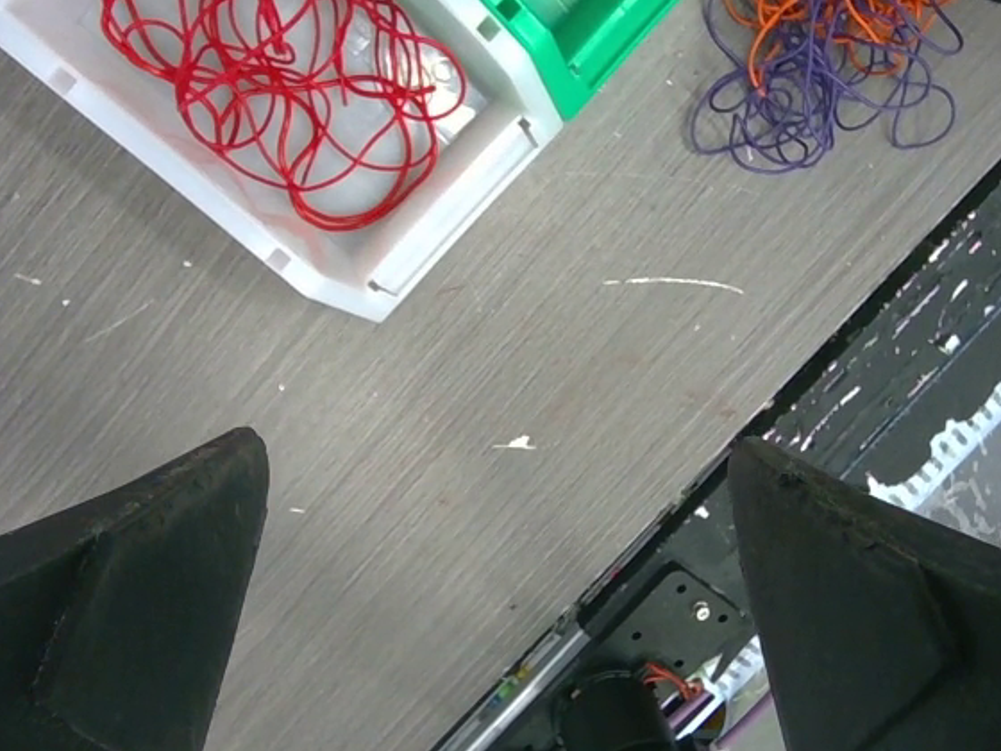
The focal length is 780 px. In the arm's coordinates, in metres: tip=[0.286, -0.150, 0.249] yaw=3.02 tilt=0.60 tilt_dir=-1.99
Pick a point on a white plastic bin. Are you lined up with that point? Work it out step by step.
White plastic bin: pixel (31, 2)
Going straight down, the gripper lands at: (410, 258)
Error right in the picture ≈ -0.121 m
Error up in the picture ≈ 0.094 m
Picture right, in the arm's axes = (cos(yaw), sin(yaw)) = (cos(3.02), sin(3.02)) = (-0.993, 0.121)
Picture up, in the arm's axes = (-sin(yaw), cos(yaw)) = (-0.121, -0.993)
Move = error right · picture right + error up · picture up = -0.121 · (-0.993, 0.121) + 0.094 · (-0.121, -0.993) = (0.109, -0.108) m
Target = tip + move = (0.286, -0.150) + (0.109, -0.108) = (0.395, -0.258) m
Distance to move = √(0.109² + (-0.108)²) = 0.153 m
Lined up (within 0.02 m)? 0.153 ≥ 0.02, so no
